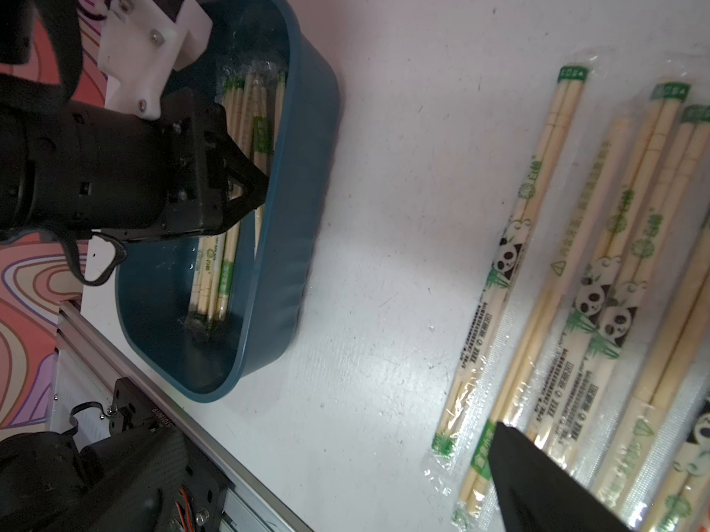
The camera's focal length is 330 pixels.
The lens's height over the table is 19.6 centimetres.
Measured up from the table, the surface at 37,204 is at 15.1 centimetres.
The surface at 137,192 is 11.3 centimetres above the table.
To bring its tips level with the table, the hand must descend 11.5 centimetres.
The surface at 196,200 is 9.5 centimetres above the table.
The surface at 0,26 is 16.9 centimetres above the table.
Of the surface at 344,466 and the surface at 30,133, the surface at 30,133 is higher.
